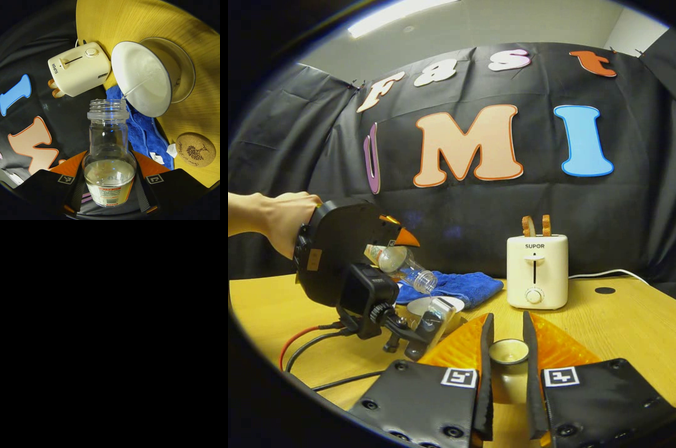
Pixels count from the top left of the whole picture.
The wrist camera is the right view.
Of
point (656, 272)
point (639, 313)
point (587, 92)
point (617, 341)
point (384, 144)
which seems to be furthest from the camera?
point (384, 144)

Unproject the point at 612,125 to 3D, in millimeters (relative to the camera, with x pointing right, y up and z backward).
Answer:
(482, 382, -406)

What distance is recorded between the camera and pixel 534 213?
1.801 feet

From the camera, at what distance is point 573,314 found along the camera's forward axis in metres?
0.29

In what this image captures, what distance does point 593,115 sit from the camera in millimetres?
434

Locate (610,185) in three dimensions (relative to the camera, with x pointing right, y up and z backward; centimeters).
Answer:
(44.7, 13.8, -42.6)

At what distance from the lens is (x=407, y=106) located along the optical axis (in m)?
0.74

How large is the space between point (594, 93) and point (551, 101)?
0.600 ft

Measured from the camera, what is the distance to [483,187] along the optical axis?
23.71 inches

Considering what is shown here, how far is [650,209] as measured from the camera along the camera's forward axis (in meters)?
0.36

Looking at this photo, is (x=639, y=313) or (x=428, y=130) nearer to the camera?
(x=639, y=313)

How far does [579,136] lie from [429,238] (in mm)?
641

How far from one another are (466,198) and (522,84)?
0.54m

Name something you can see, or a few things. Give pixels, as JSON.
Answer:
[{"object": "lid", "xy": [508, 351]}]

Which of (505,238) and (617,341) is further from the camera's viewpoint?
(505,238)

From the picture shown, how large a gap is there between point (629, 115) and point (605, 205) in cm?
40.1

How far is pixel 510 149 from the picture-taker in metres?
0.56

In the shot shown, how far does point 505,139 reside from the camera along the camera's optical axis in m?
0.56
